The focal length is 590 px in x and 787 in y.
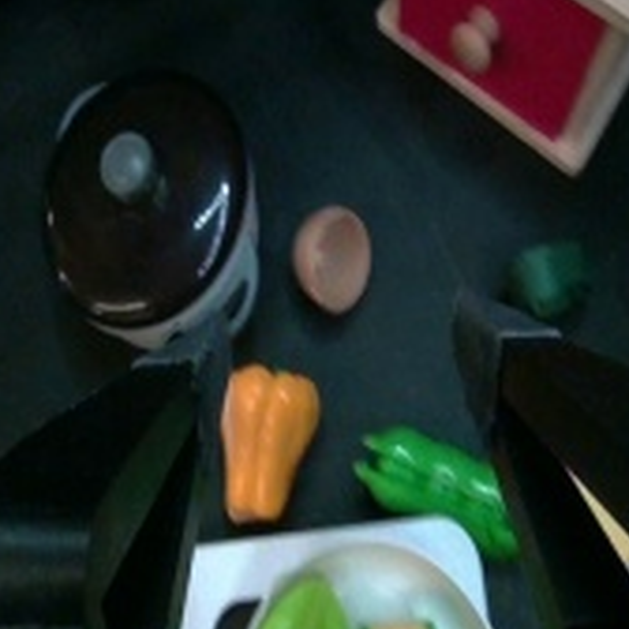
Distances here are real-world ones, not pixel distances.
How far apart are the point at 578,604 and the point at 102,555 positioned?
80 millimetres

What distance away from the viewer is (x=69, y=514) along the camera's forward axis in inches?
2.94

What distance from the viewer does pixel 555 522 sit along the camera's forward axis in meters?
0.113

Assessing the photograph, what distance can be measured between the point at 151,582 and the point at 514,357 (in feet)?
0.244

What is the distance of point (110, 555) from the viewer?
79 mm

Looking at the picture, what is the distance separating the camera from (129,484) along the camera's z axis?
8.5 centimetres

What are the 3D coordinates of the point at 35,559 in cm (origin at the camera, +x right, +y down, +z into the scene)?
(-3.4, 2.2, 7.2)

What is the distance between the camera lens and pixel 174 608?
10.7cm

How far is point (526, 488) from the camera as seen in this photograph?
0.383 ft

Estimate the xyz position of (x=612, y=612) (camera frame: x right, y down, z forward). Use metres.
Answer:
(0.051, 0.038, 0.104)

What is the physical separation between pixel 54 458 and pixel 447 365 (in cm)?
26.5

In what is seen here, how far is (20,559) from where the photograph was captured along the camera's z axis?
0.236 ft

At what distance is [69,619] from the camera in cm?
7.2
